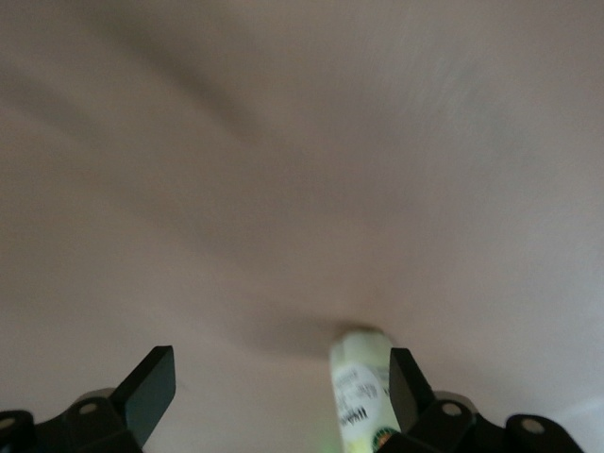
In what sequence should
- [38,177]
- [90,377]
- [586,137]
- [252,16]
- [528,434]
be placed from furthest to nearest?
[90,377] → [586,137] → [38,177] → [252,16] → [528,434]

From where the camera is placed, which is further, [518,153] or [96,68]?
[518,153]

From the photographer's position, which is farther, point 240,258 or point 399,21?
point 240,258

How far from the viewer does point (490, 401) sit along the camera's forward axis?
0.552 meters

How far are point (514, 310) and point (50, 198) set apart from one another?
1.487ft

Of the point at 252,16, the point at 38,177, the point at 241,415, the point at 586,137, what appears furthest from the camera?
the point at 241,415

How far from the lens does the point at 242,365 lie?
421mm

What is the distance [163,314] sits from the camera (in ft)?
1.148

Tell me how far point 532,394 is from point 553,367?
0.248 feet

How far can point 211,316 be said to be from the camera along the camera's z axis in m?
0.359

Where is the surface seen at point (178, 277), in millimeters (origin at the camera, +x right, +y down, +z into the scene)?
(-111, 42, 321)

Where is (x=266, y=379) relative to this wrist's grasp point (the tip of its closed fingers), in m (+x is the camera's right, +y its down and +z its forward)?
(-0.037, 0.120, 0.282)

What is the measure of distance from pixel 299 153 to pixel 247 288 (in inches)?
5.68

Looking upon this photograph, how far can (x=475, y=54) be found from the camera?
22.3cm

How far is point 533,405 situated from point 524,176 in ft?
1.550

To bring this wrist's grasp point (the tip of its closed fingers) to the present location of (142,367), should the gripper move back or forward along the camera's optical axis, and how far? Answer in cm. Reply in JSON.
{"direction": "back", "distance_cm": 3.3}

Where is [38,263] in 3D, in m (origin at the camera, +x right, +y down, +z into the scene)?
(-0.218, 0.027, 0.296)

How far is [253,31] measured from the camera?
0.204 m

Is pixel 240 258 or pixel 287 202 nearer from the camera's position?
pixel 287 202

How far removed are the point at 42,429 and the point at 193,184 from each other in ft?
0.599

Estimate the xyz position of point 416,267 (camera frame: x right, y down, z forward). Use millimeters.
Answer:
(104, 35, 342)

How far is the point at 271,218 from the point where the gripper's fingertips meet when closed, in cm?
14.5

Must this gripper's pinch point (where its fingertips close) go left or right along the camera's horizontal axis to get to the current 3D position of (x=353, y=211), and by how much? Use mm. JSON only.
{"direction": "right", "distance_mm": 49}

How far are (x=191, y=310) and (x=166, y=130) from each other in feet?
0.603

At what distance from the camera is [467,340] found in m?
0.433

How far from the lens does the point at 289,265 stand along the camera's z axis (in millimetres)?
324

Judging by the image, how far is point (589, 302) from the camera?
40.8cm
